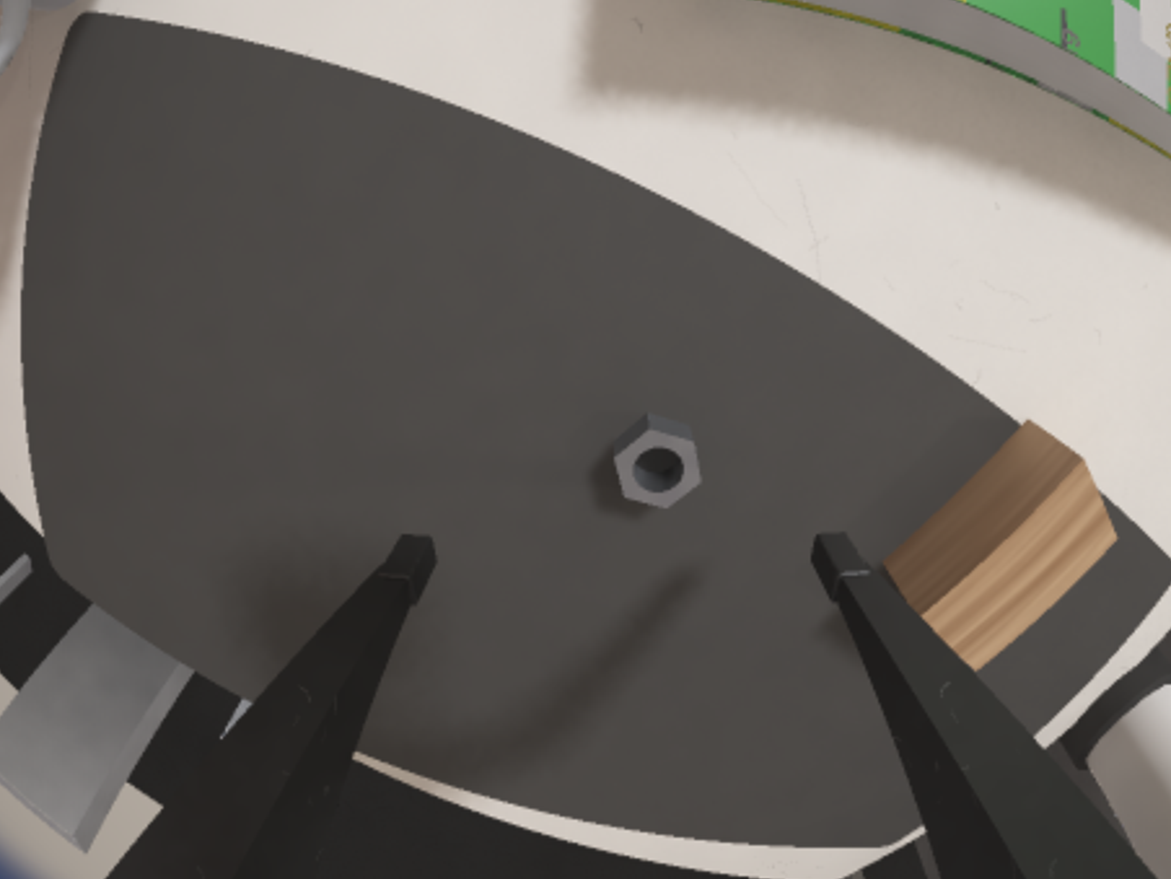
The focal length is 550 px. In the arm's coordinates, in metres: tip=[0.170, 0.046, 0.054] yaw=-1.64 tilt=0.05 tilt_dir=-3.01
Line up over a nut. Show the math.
Nut: at (656, 480)
Spot straight below the gripper: (622, 490)
Error right in the picture ≈ 0.008 m
Error up in the picture ≈ -0.001 m
Picture right, in the arm's axes = (cos(yaw), sin(yaw)) = (cos(-1.64), sin(-1.64)) = (-0.069, -0.998)
Picture up, in the arm's axes = (-sin(yaw), cos(yaw)) = (0.998, -0.069)
Move = error right × picture right + error up × picture up = 0.008 × (-0.069, -0.998) + (-0.001) × (0.998, -0.069) = (-0.002, -0.008) m
New position = tip + move = (0.170, 0.046) + (-0.002, -0.008) = (0.168, 0.038) m
Length of the move = √((-0.002)² + (-0.008)²) = 0.008 m
Lined up to begin with (within 0.02 m)? 0.008 < 0.02, so yes
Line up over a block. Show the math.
Block: at (1003, 545)
Spot straight below the gripper: (622, 490)
Error right in the picture ≈ 0.103 m
Error up in the picture ≈ -0.013 m
Picture right, in the arm's axes = (cos(yaw), sin(yaw)) = (cos(-1.64), sin(-1.64)) = (-0.069, -0.998)
Picture up, in the arm's axes = (-sin(yaw), cos(yaw)) = (0.998, -0.069)
Move = error right × picture right + error up × picture up = 0.103 × (-0.069, -0.998) + (-0.013) × (0.998, -0.069) = (-0.020, -0.102) m
New position = tip + move = (0.170, 0.046) + (-0.020, -0.102) = (0.150, -0.056) m
Length of the move = √((-0.020)² + (-0.102)²) = 0.104 m
Lined up to begin with (within 0.02 m)? 0.104 ≥ 0.02, so no
